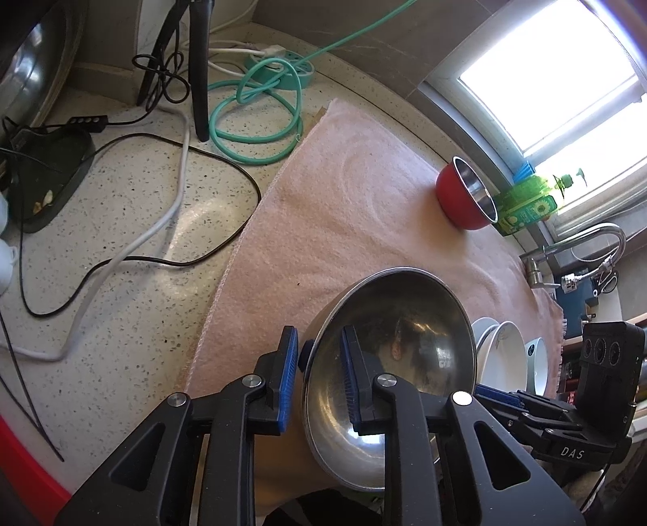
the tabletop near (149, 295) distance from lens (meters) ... 0.17
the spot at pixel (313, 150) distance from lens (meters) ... 0.23
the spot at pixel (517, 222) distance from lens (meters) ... 0.43
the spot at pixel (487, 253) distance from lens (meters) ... 0.35
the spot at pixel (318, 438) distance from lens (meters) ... 0.11
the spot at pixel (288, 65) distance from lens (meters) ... 0.22
